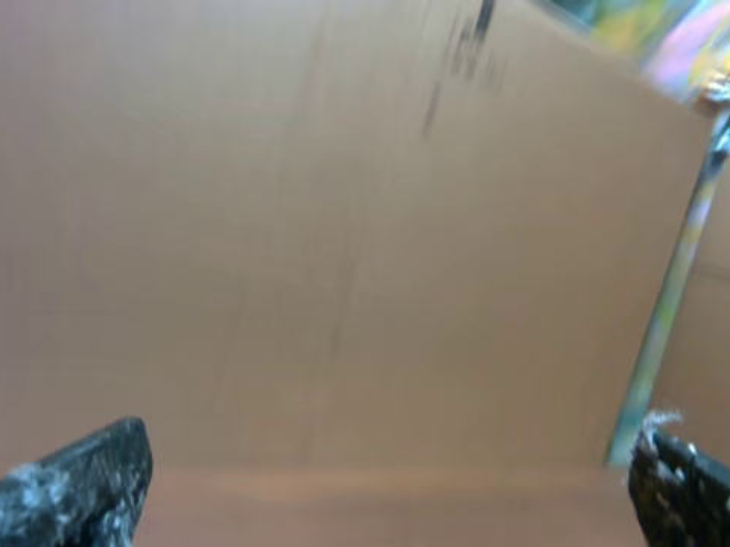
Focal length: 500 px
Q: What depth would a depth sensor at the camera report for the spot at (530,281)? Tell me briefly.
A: The camera sees the spot at (530,281) at a depth of 838 millimeters.
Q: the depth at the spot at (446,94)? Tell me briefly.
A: The estimated depth of the spot at (446,94) from the camera is 709 millimeters.
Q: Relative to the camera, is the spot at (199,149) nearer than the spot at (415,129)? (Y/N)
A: Y
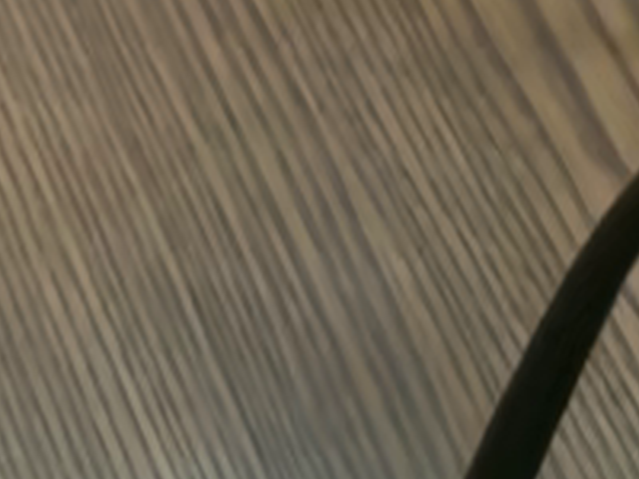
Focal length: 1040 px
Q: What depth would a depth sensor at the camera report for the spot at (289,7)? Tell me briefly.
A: The camera sees the spot at (289,7) at a depth of 202 millimeters.
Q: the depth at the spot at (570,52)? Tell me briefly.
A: The estimated depth of the spot at (570,52) from the camera is 185 millimeters.
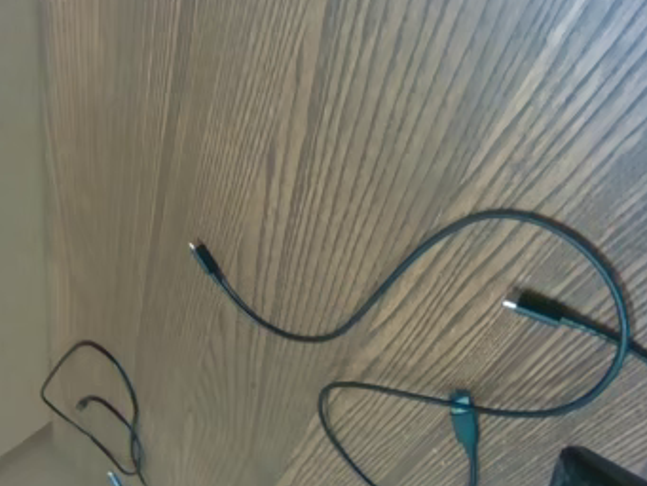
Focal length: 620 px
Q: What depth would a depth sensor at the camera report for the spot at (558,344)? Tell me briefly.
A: The camera sees the spot at (558,344) at a depth of 350 millimeters.
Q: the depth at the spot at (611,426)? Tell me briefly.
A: The estimated depth of the spot at (611,426) from the camera is 353 millimeters.
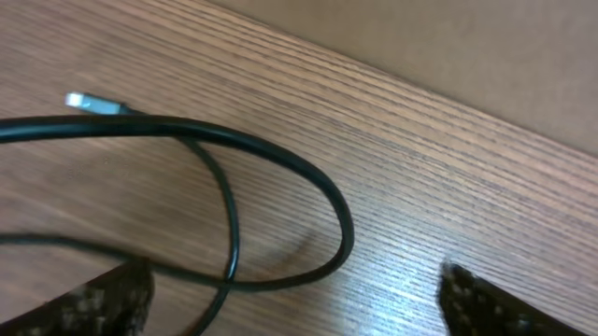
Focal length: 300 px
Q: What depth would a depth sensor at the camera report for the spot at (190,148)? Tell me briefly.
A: The camera sees the spot at (190,148) at a depth of 183 millimeters.
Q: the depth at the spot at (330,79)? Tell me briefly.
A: The estimated depth of the spot at (330,79) from the camera is 203 millimeters.
